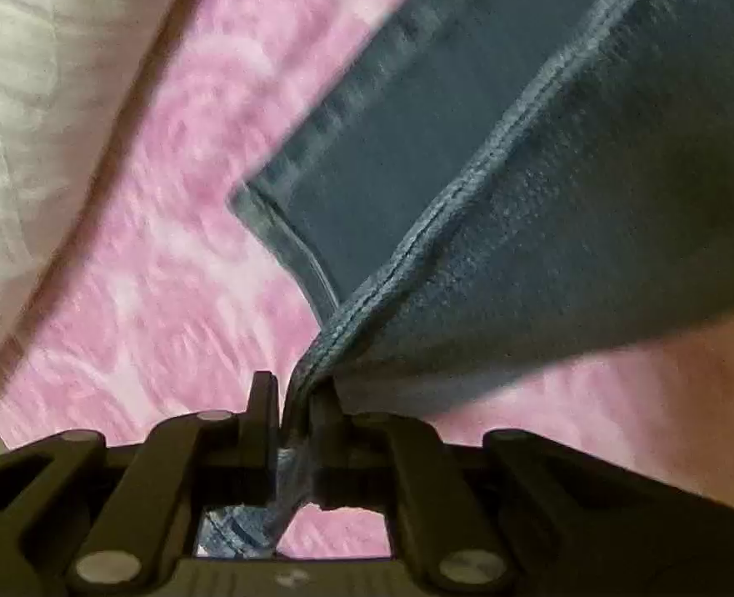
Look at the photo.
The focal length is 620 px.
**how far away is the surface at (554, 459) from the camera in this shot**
9.4 centimetres.

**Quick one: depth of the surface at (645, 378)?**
26.0 centimetres.

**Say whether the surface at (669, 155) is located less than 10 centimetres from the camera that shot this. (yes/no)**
No.

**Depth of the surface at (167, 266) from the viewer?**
40.7 centimetres.

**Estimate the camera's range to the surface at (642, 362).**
25.9 centimetres.

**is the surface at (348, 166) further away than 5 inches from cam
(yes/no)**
Yes.

